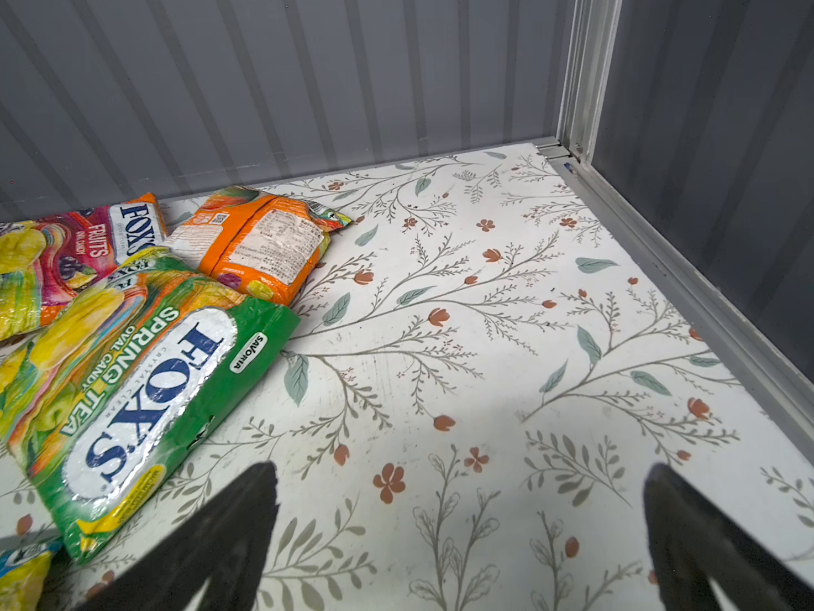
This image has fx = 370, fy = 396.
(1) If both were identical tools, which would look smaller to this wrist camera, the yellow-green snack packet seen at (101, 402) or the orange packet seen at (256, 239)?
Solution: the orange packet
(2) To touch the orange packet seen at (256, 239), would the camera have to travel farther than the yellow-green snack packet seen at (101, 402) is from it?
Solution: yes
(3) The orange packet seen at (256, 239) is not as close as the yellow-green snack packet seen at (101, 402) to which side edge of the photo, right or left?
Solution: left
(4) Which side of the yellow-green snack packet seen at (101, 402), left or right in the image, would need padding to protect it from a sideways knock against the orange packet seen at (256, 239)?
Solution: right
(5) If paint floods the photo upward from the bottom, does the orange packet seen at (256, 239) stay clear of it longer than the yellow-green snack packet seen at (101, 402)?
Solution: yes
